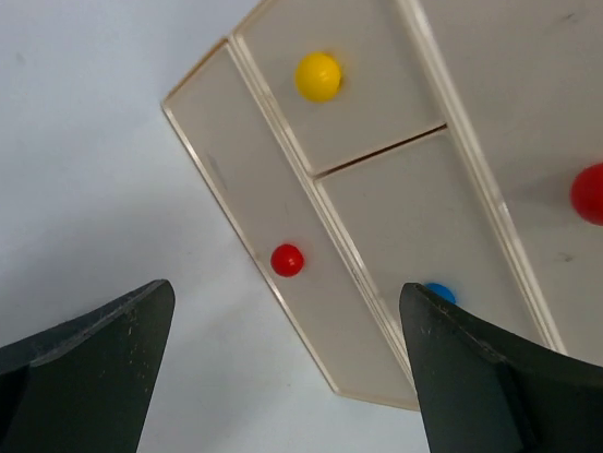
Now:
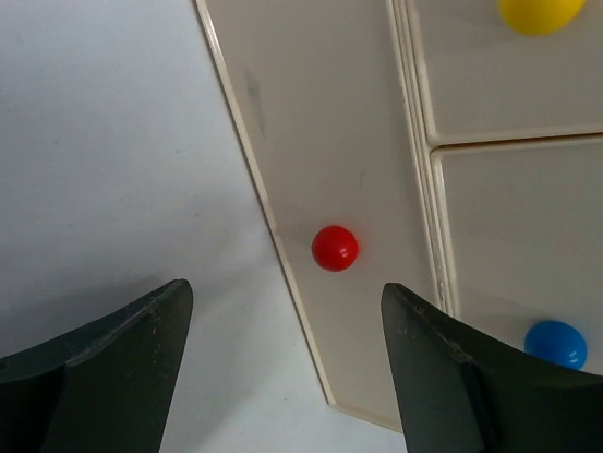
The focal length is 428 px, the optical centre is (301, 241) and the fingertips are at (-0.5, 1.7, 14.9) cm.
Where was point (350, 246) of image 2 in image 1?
[296, 256]
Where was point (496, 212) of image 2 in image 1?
[364, 211]
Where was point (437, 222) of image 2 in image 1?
[335, 228]
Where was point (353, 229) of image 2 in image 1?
[297, 244]
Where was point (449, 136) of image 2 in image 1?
[319, 168]
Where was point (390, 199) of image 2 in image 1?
[305, 217]
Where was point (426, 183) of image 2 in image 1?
[318, 203]
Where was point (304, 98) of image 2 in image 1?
[238, 162]
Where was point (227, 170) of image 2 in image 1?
[211, 219]
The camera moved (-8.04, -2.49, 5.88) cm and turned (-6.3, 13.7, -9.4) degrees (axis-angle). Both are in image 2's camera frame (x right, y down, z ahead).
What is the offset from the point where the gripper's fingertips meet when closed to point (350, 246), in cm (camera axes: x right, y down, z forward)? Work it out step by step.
In image 1: (296, 256)
Lens distortion: small
With the camera's turn undone = (296, 256) rotated by (6.3, -13.7, 9.4) degrees = (193, 199)
Shift in x = 193 - 350 = -157 px
Pixels from centre = 193 - 301 = -108 px
Depth = (focal length * move right - pixels from centre * move ahead) / shift = (428 * (-8.04) - (-108) * 5.88) / (-157) = (-3441.12 - (-635.04)) / (-157) = -2806.08 / (-157) = 17.9 cm
Right of the camera = (x - centre x) * depth / focal length = (350 - 301) * 17.9 / 428 = 2.0 cm
Down from the camera = (y - centre y) * depth / focal length = (246 - 241) * 17.9 / 428 = 0.2 cm
Offset = (right, down, depth) - fingertips = (2.0, 0.2, 17.9) - (-0.5, 1.7, 14.9) = (2.5, -1.5, 3.0) cm
Between the fingers? no
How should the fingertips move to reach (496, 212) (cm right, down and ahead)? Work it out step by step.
In image 1: (364, 211)
Lens distortion: small
With the camera's turn undone = (364, 211) rotated by (6.3, -13.7, 9.4) degrees = (270, 166)
Shift in x = 270 - 496 = -226 px
Pixels from centre = 270 - 301 = -31 px
Depth = (focal length * move right - pixels from centre * move ahead) / shift = (428 * (-8.04) - (-31) * 5.88) / (-226) = (-3441.12 - (-182.28)) / (-226) = -3258.84 / (-226) = 14.4 cm
Right of the camera = (x - centre x) * depth / focal length = (496 - 301) * 14.4 / 428 = 6.6 cm
Down from the camera = (y - centre y) * depth / focal length = (212 - 241) * 14.4 / 428 = -1.0 cm
Offset = (right, down, depth) - fingertips = (6.6, -1.0, 14.4) - (-0.5, 1.7, 14.9) = (7.1, -2.7, -0.5) cm
Between the fingers? no
